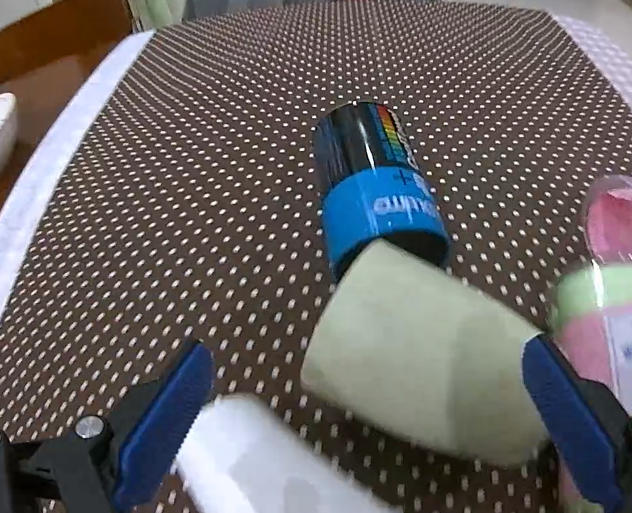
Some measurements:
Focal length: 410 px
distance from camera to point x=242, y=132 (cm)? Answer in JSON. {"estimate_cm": 34.0}
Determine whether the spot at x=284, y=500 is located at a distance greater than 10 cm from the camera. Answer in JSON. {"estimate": true}
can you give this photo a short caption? gripper reaching over items on a table
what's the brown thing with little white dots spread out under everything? a tablecloth
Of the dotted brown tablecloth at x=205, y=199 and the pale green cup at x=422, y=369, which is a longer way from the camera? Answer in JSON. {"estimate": "dotted brown tablecloth"}
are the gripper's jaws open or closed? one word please open
